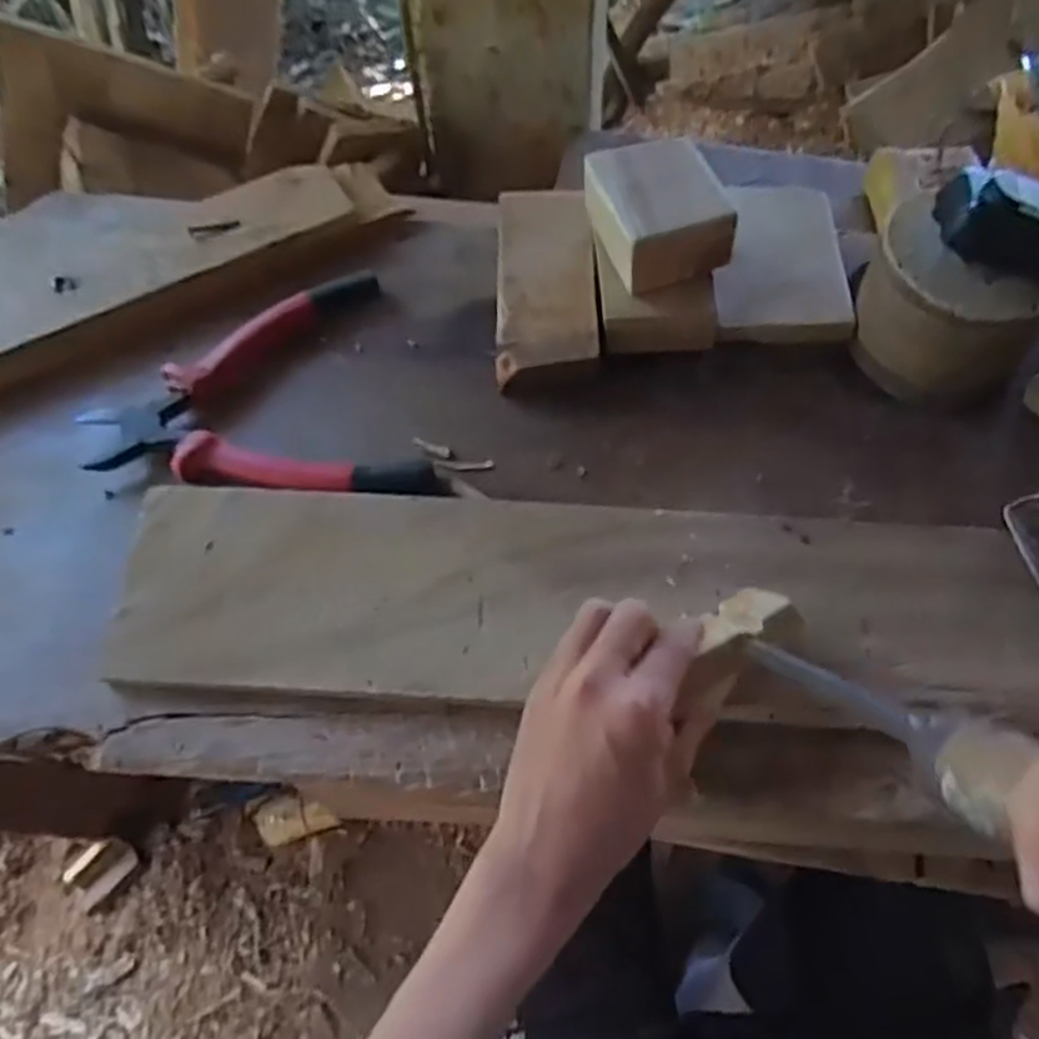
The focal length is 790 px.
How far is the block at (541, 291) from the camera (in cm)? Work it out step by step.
Opposite edges: (547, 190), (547, 384)
Real size across the line of sight ≈ 11.5 cm
Apparent size = 384 - 190 = 194 px
Depth = focal length · real size / apparent size = 790 · 11.5 / 194 = 46.8 cm
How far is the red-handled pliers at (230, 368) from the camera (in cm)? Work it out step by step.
Opposite edges: (84, 466), (435, 466)
Real size across the line of sight ≈ 19.4 cm
Apparent size = 435 - 84 = 351 px
Depth = focal length · real size / apparent size = 790 · 19.4 / 351 = 43.7 cm
